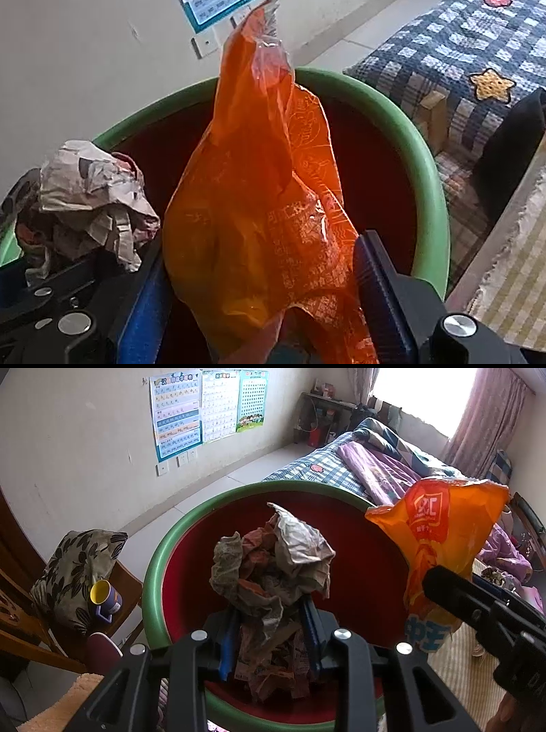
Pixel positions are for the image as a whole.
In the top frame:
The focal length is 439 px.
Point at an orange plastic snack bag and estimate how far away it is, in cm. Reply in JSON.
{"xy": [264, 210], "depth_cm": 10.4}
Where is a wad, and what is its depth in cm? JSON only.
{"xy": [94, 203], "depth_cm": 16.6}
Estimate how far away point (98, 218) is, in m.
0.17
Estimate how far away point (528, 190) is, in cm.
21.8
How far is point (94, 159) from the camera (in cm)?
17.8
